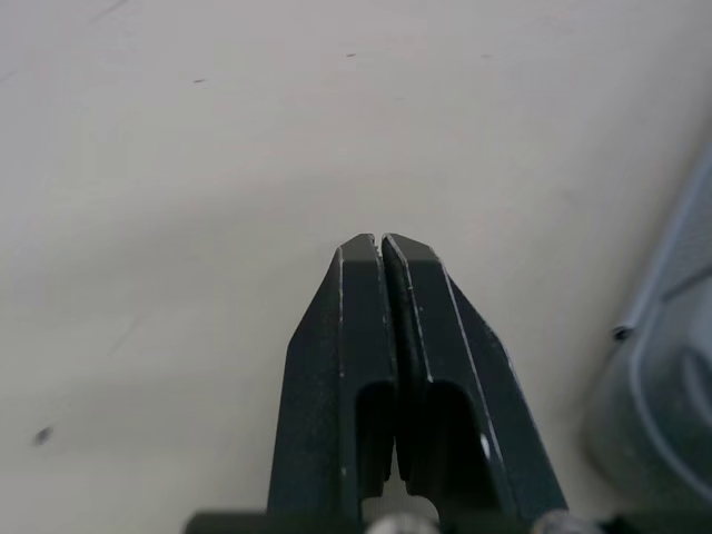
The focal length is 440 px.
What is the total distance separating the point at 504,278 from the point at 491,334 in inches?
1.58

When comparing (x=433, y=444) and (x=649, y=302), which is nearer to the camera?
(x=433, y=444)

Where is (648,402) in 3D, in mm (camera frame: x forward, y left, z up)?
(74, -50, -23)

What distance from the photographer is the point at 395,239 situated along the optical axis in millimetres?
87

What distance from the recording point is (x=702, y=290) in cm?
8.0

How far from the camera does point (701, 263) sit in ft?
0.275

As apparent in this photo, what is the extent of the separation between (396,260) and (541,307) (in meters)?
0.041

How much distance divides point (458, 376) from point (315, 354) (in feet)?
0.066

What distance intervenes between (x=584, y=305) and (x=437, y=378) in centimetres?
5.6

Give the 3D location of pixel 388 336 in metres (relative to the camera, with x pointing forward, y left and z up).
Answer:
(0.063, -0.005, -0.010)

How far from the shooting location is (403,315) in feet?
0.222

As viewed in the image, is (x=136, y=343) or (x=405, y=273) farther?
(x=136, y=343)

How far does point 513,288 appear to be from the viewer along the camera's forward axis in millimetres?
101

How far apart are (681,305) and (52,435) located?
0.438 ft

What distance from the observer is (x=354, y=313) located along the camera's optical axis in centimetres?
6.5

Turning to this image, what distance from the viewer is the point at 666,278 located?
3.38 inches

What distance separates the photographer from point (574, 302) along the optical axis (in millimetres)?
97

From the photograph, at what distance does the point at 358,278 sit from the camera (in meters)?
0.071

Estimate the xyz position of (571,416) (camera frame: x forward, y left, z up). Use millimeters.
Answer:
(84, -42, -29)

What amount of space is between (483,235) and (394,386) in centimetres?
6.4
